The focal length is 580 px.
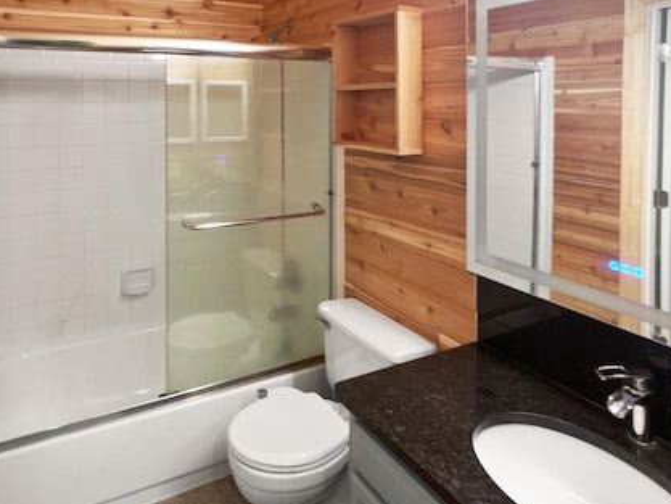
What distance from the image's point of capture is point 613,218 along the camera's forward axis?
1.37 m

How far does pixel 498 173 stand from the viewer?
170cm

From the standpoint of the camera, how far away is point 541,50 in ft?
4.96

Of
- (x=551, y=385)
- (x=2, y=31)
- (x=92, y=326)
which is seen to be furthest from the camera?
(x=92, y=326)

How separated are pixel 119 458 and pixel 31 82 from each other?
64.4 inches

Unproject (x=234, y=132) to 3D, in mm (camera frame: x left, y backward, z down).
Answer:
(462, -2629, -542)

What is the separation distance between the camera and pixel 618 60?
1313 millimetres

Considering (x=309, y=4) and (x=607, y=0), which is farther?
(x=309, y=4)

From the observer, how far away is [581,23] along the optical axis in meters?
1.40

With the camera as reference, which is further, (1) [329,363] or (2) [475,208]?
(1) [329,363]

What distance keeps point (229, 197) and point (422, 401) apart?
148 centimetres

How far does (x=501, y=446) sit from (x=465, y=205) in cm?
78

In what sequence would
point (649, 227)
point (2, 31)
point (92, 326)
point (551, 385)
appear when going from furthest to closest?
point (92, 326) > point (2, 31) > point (551, 385) > point (649, 227)

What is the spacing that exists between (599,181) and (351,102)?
3.92ft

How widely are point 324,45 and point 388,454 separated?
1.79m

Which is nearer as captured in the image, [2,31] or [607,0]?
[607,0]

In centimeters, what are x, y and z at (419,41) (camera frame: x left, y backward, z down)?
(-28, -196, -71)

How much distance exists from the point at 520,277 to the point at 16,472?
6.02ft

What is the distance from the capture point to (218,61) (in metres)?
2.49

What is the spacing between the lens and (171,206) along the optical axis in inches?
101

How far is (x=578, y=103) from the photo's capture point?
1425 mm

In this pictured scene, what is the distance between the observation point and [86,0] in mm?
2673

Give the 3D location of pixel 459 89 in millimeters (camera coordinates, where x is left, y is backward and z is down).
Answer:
(-392, -1836, -514)
